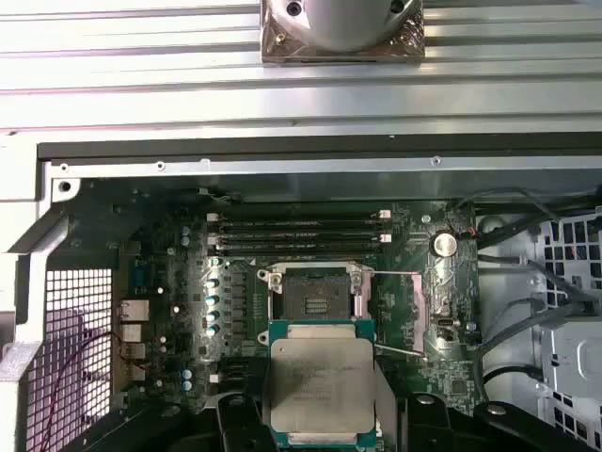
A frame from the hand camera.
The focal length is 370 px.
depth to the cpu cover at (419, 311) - 325 millimeters
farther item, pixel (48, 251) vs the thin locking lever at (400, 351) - the thin locking lever at (400, 351)
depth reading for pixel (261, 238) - 331 millimeters
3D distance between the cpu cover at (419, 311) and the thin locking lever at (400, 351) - 39 millimeters
